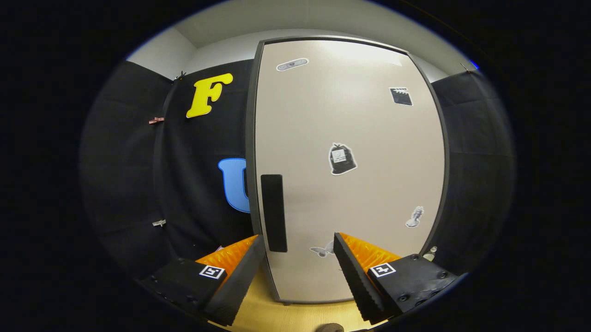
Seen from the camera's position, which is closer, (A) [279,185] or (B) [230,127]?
(A) [279,185]

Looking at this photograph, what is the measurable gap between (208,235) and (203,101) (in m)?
0.891

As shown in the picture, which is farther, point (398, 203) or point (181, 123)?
point (181, 123)

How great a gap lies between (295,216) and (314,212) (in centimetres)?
3.0

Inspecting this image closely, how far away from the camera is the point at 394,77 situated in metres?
0.191

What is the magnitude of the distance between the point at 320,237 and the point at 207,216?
2.352 ft

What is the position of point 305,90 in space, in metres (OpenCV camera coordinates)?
(0.012, -0.157, 0.218)

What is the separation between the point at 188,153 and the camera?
0.661 meters

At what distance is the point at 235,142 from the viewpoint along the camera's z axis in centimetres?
70.2

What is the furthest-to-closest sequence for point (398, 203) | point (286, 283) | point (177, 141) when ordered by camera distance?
point (177, 141)
point (286, 283)
point (398, 203)

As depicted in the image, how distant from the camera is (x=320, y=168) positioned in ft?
0.734

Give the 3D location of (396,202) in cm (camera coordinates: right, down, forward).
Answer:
(16.3, 5.7, 21.0)

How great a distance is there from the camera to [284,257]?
0.793 feet

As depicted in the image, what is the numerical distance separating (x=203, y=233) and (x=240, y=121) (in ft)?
2.466

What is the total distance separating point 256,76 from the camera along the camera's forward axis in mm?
229

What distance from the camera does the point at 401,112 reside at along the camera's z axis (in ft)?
0.647

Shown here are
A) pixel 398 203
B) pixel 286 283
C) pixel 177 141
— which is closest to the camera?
pixel 398 203

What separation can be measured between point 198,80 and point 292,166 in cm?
100.7

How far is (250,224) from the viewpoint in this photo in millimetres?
710

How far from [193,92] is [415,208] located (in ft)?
3.797

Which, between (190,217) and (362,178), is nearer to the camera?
(362,178)

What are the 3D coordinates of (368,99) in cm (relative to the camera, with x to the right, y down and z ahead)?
(11.5, -13.8, 20.5)

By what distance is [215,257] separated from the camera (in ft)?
0.285
